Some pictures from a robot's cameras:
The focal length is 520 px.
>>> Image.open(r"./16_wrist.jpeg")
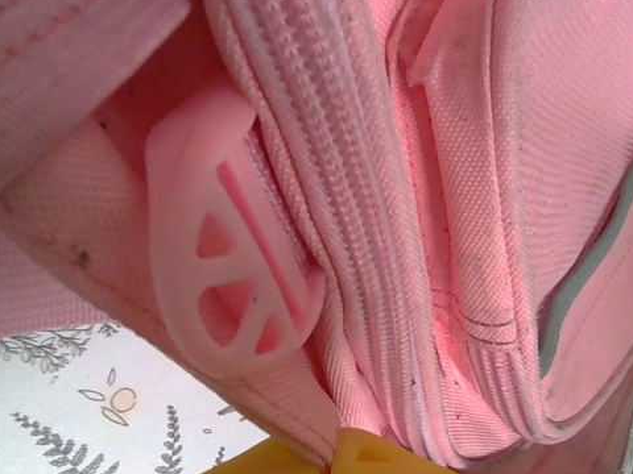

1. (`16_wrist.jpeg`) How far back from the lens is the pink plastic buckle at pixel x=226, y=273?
6.7 cm.
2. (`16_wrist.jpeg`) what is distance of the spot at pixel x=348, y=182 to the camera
7.4 cm.
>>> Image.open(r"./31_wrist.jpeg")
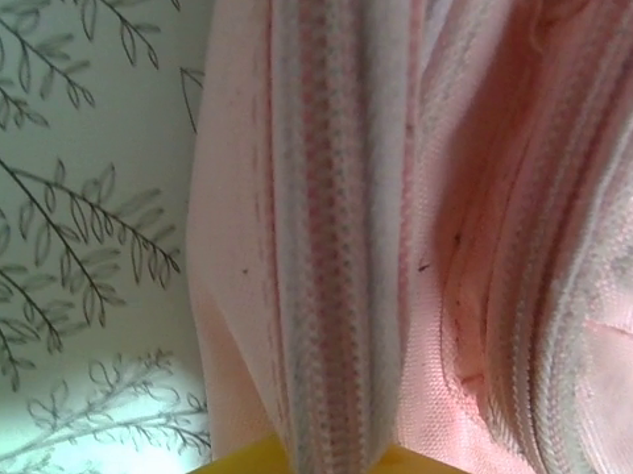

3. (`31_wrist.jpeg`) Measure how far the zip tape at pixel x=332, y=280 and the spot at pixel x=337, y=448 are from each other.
2.3 cm.
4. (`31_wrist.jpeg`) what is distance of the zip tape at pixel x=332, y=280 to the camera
6.3 cm.
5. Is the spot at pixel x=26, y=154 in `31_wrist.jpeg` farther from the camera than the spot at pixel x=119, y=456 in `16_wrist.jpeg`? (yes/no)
No.
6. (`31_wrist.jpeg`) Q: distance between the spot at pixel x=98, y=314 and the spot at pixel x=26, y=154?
3.0 cm.
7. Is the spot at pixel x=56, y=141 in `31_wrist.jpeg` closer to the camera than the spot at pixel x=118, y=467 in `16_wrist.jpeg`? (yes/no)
Yes.
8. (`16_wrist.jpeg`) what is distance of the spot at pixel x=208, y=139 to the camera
6.6 cm.
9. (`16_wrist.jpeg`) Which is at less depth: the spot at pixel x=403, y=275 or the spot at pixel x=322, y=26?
The spot at pixel x=322, y=26.
